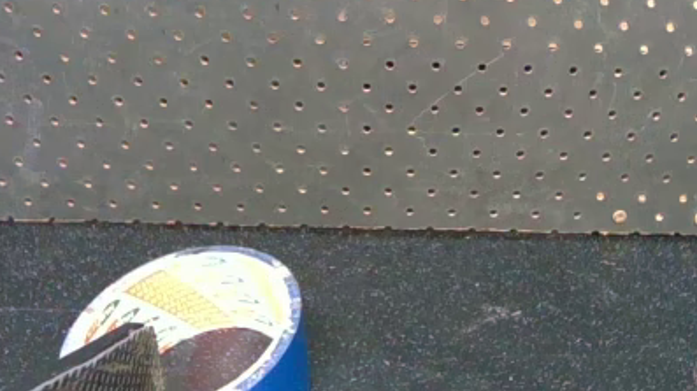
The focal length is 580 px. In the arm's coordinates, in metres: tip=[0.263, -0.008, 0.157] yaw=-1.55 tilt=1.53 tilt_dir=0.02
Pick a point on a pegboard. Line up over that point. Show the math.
Pegboard: at (576, 62)
Going straight down, the gripper lands: below the picture
Gap right in the picture ≈ 0.077 m
Gap up in the picture ≈ 0.230 m
Picture right, in the arm's axes = (cos(yaw), sin(yaw)) = (cos(-1.55), sin(-1.55)) = (0.021, -1.000)
Picture up, in the arm's axes = (-sin(yaw), cos(yaw)) = (1.000, 0.021)
Move = gap right × picture right + gap up × picture up = 0.077 × (0.021, -1.000) + 0.230 × (1.000, 0.021) = (0.232, -0.072) m
Goal = tip + move = (0.263, -0.008) + (0.232, -0.072) = (0.495, -0.080) m
Distance to move = √(0.232² + (-0.072)²) = 0.243 m
Lined up before moving (within 0.02 m)? 0.243 ≥ 0.02, so no
